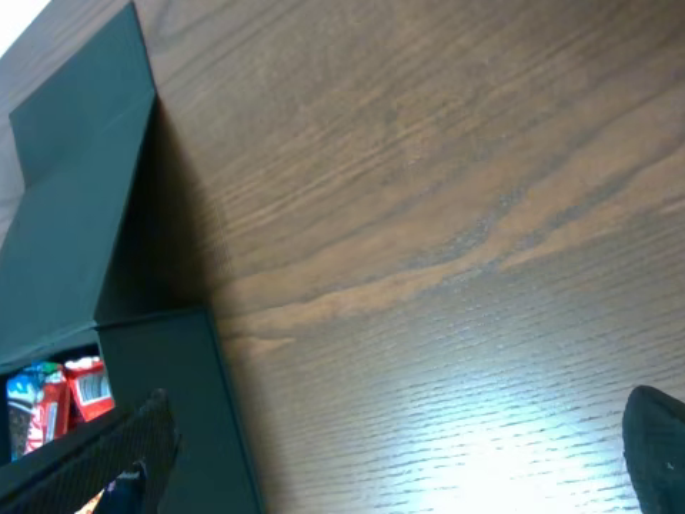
Input: Would the lid @ (x=80, y=120) be in the half of this photo touching the neighbouring image if the neighbour went on the right?
Options: no | yes
Output: no
Input: After rotating the image 180 degrees, would the lid @ (x=80, y=120) be shown lower than the red snack packet @ (x=87, y=379)?
Options: yes | no
Output: yes
